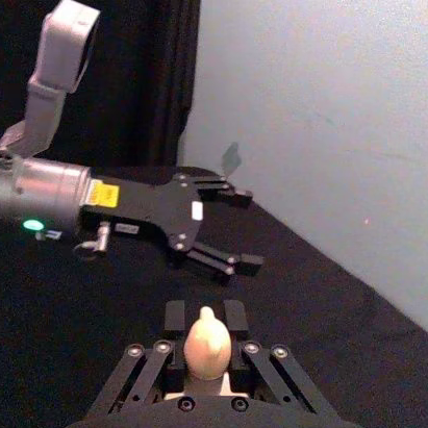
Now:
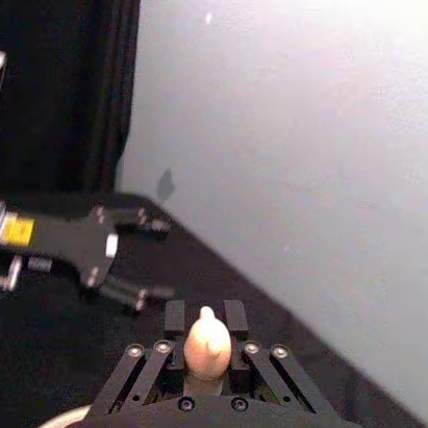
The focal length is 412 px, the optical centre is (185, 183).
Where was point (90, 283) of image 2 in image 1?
[178, 249]
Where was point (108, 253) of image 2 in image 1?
[195, 219]
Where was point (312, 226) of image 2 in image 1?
[400, 198]
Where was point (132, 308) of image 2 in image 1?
[222, 274]
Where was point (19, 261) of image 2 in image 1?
[107, 226]
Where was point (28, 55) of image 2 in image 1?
hidden
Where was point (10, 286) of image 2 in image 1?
[100, 250]
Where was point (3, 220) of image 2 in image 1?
[90, 184]
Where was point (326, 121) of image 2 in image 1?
[420, 83]
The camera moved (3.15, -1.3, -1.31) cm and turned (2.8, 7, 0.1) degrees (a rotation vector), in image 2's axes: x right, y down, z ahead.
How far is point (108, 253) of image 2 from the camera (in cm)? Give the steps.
Same point in image 1: (195, 219)
Lens distortion: small
Without the rotation = (195, 219) rotated by (-2.8, -7, -0.1) degrees = (145, 240)
Disparity in x = 145 - 108 = 37 px
Pixels from centre = 145 - 185 = -40 px
Depth = (focal length * move right - pixels from centre * move ahead) / disparity = (412 * 3.15 - (-40) * (-1.31)) / 37 = (1297.8 - 52.4) / 37 = 1245.4 / 37 = 33.7 cm
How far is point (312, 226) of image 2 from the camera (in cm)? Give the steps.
Same point in image 1: (400, 198)
Lens distortion: small
Without the rotation = (400, 198) rotated by (-2.8, -7, -0.1) degrees = (340, 217)
Disparity in x = 340 - 312 = 28 px
Pixels from centre = 340 - 185 = 155 px
Depth = (focal length * move right - pixels from centre * move ahead) / disparity = (412 * 3.15 - 155 * (-1.31)) / 28 = (1297.8 - (-203.05)) / 28 = 1500.85 / 28 = 53.6 cm
